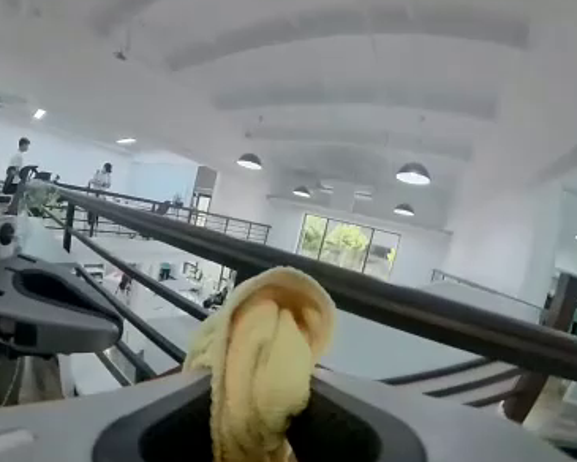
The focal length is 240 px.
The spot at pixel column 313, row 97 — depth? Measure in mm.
Estimated at 4085 millimetres.
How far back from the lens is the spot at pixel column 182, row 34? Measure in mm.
Close to 2935 millimetres.
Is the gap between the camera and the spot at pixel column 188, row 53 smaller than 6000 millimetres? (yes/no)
Yes.
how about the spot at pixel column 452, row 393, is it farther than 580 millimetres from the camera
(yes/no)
Yes.
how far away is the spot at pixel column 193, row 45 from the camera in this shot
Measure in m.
Close to 3.165 metres.
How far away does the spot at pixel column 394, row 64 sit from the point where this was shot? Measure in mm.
Its depth is about 2904 millimetres.
